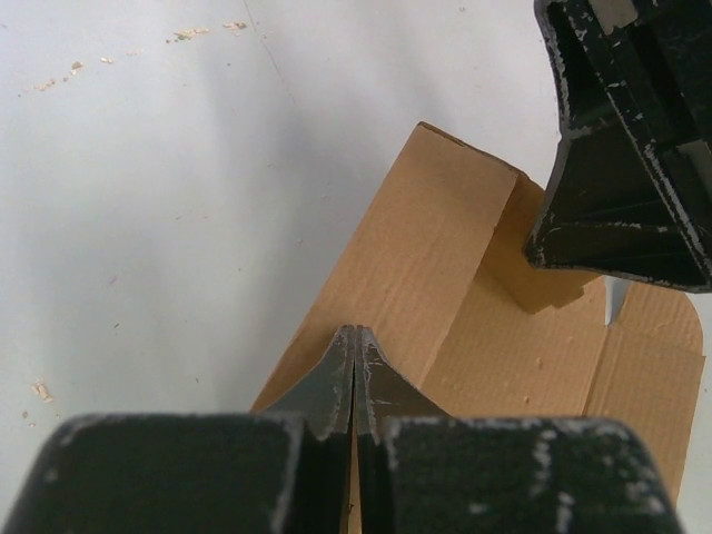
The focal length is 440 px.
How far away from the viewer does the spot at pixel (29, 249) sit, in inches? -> About 9.7 in from the camera.
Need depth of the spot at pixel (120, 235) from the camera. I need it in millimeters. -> Estimated at 251 mm.
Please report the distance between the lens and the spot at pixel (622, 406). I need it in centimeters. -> Its depth is about 22.6 cm.
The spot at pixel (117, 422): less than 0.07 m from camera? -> Yes
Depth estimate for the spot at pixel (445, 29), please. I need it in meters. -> Roughly 0.322 m from the viewpoint.
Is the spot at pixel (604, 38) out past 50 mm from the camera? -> Yes
